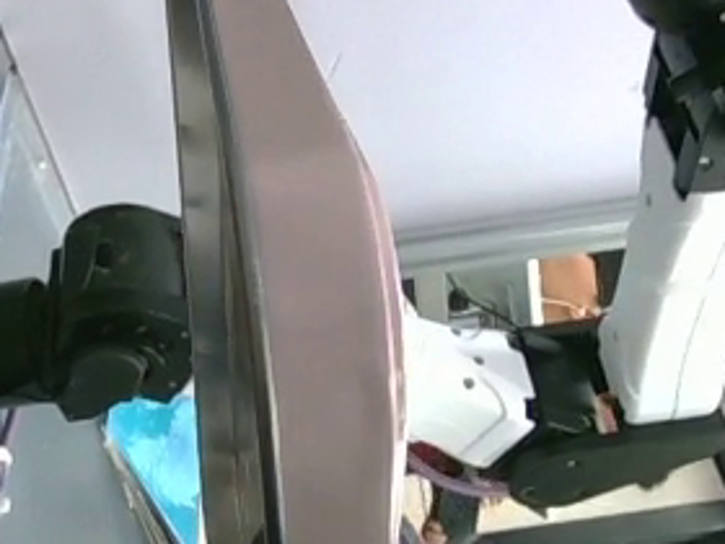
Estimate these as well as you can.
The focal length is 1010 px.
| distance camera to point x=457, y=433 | 21.5 inches |
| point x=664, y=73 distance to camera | 16.9 inches |
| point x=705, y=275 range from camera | 18.9 inches |
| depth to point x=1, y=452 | 21.5 inches |
